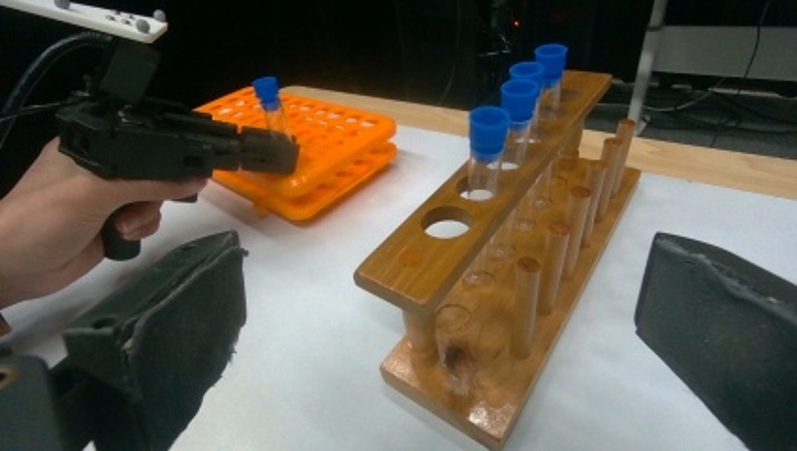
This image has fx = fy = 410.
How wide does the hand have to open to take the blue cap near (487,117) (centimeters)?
Maybe 1.4 centimeters.
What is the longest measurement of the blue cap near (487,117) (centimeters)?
It's 2.3 centimeters long.
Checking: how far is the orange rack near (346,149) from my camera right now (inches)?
I'd say 13.1 inches.
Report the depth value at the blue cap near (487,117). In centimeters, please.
Maybe 17.0 centimeters.
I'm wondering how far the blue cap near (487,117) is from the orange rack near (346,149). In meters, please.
My estimate is 0.181 meters.
